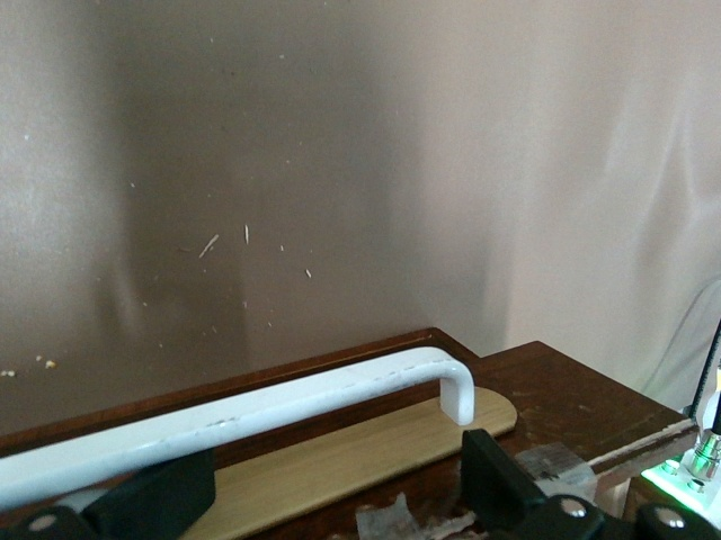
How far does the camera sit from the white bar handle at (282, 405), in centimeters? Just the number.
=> 12.6
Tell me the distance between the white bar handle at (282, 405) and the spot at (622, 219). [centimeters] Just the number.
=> 39.7
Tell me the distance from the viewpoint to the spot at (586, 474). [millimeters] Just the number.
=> 148
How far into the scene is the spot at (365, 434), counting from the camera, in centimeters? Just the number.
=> 16.5
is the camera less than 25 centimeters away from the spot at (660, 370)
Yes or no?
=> No.
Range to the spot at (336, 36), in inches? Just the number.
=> 9.7
